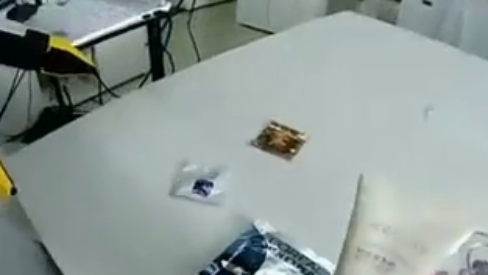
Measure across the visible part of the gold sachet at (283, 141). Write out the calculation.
Real size ~ 6.3 cm
Endpoints: (258, 131), (299, 148)
Size in pixels = sqrt((299 - 258)**2 + (148 - 131)**2) = 44 px
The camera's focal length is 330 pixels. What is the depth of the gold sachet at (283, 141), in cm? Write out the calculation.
Depth = focal length * real size / size in pixels = 330 * 6.3 / 44 = 47.2 cm
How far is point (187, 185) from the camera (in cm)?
38.5
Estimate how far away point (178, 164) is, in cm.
41.4
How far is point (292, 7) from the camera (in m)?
2.621
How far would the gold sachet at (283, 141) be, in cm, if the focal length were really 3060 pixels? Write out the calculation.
Depth = focal length * real size / size in pixels = 3060 * 6.3 / 44 = 438.1 cm
